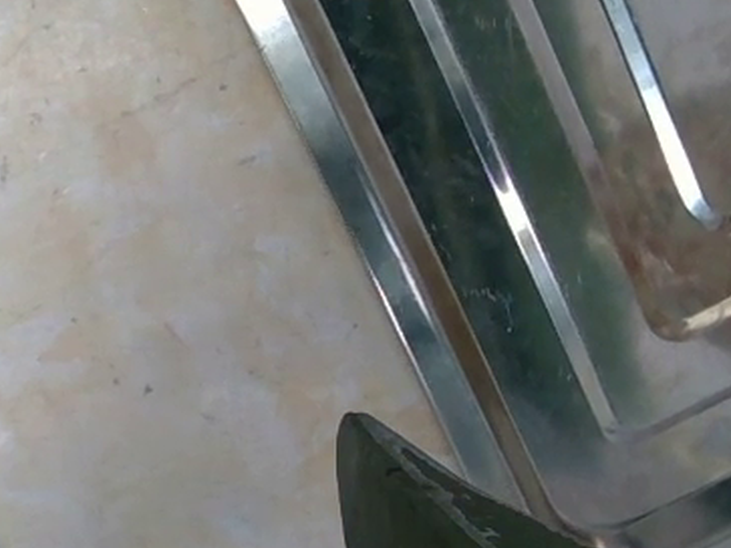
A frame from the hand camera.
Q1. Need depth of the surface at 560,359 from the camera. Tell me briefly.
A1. Somewhere near 253 mm.

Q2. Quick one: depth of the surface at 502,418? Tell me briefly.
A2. Around 252 mm.

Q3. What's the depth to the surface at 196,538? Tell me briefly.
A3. It's about 238 mm away.

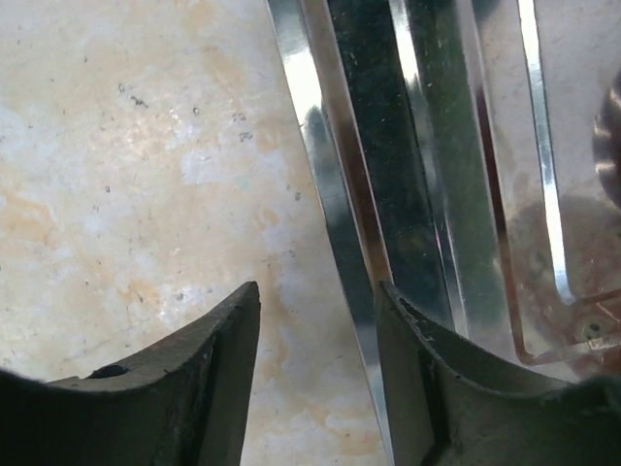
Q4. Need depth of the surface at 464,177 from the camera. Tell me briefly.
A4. Somewhere near 156 mm.

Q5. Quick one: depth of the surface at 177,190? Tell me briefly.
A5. Around 157 mm.

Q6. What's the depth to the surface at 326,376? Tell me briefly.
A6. It's about 176 mm away.

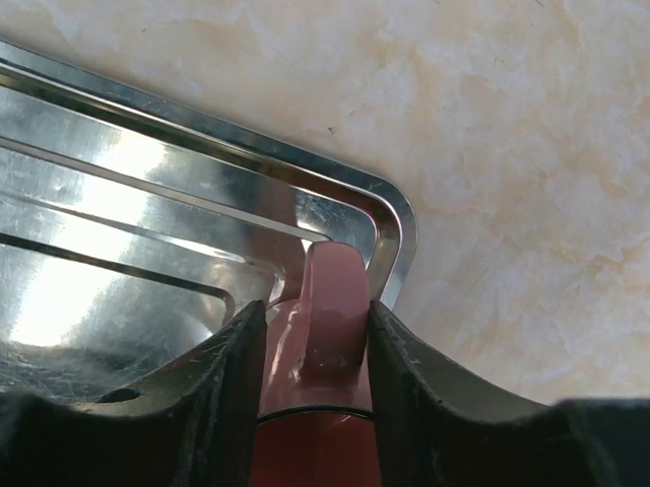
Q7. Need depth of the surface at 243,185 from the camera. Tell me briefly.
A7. Somewhere near 226 mm.

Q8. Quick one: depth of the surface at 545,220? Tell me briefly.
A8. Around 275 mm.

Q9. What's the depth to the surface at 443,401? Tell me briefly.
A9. It's about 67 mm away.

